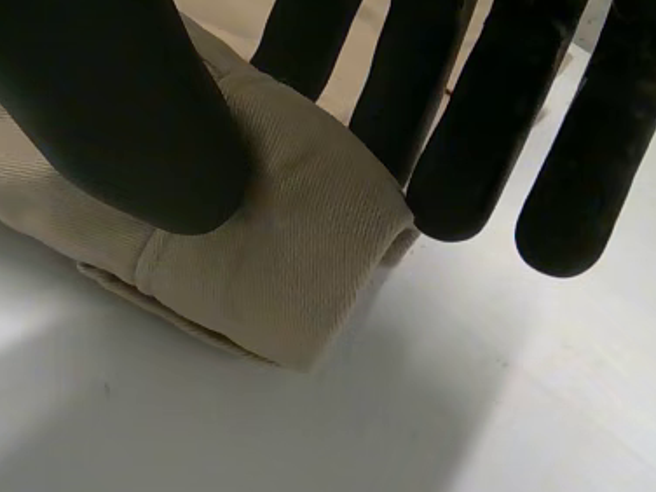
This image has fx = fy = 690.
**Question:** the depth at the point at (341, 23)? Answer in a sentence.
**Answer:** The z-distance from the camera to the point at (341, 23) is 15.1 cm.

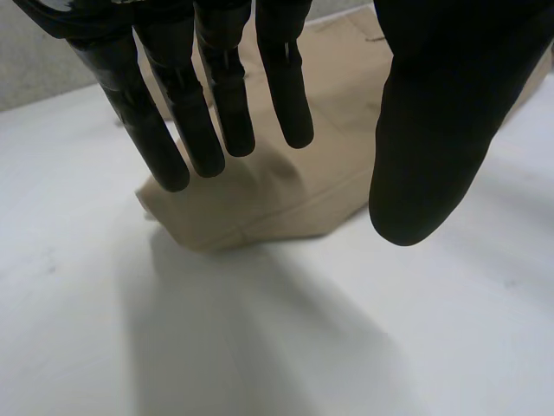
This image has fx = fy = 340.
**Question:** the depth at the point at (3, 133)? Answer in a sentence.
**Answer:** The z-distance from the camera to the point at (3, 133) is 48.9 cm.

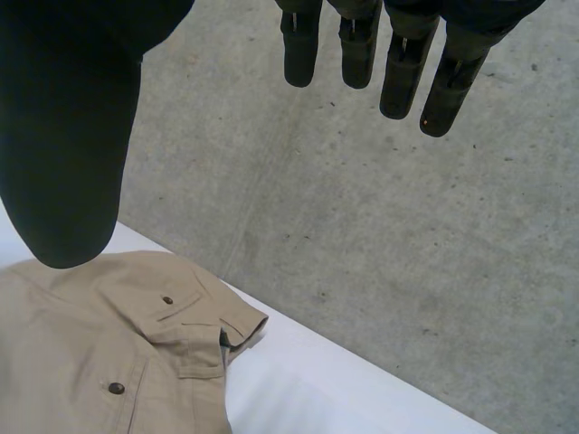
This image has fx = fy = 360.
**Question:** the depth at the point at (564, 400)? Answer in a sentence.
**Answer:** The z-distance from the camera to the point at (564, 400) is 59.4 cm.

